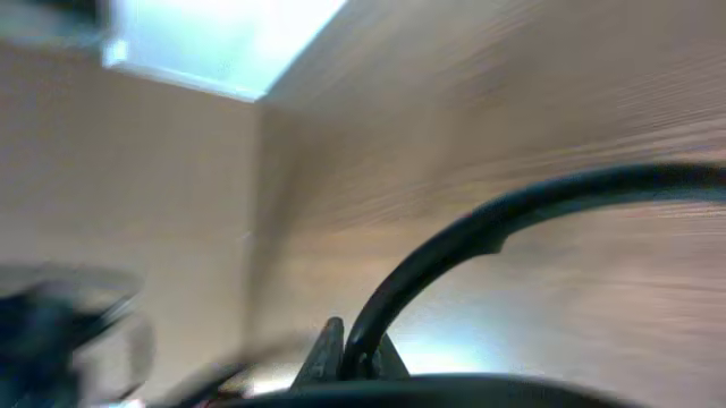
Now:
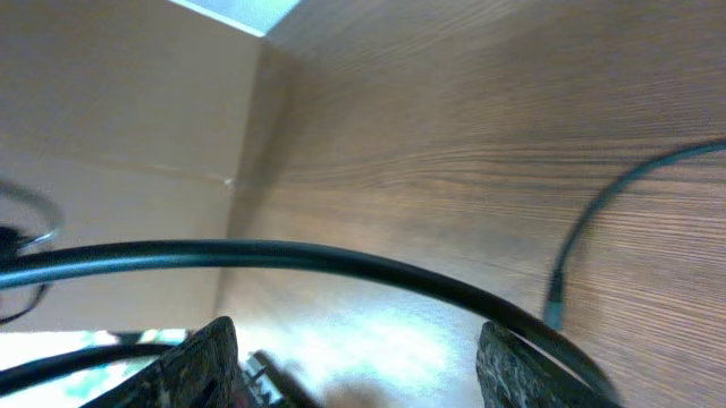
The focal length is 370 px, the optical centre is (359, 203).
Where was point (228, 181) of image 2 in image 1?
[243, 237]
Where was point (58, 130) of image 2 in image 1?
[82, 210]
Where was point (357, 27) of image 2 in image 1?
[351, 76]
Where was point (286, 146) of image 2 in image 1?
[297, 195]
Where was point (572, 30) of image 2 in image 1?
[549, 48]
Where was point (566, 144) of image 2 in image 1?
[564, 151]
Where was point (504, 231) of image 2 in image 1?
[520, 243]
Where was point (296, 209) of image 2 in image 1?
[315, 254]
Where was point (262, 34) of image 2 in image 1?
[262, 93]
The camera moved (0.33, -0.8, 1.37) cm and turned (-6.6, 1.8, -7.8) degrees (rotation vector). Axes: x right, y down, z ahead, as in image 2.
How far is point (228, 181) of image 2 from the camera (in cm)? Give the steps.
Match in image 1: (243, 237)
Lens distortion: small
Corrected for the turn = (243, 237) rotated by (6.6, -1.8, 7.8) degrees = (230, 178)
Shift in y = 178 - 181 = -3 px, too small to triangulate
Depth ~ 99.4 cm
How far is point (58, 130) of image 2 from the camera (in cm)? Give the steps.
Match in image 1: (82, 210)
Lens distortion: small
Corrected for the turn = (82, 210) rotated by (6.6, -1.8, 7.8) degrees = (65, 127)
Shift in x = 65 - 58 = 7 px, too small to triangulate
Depth ~ 79.1 cm
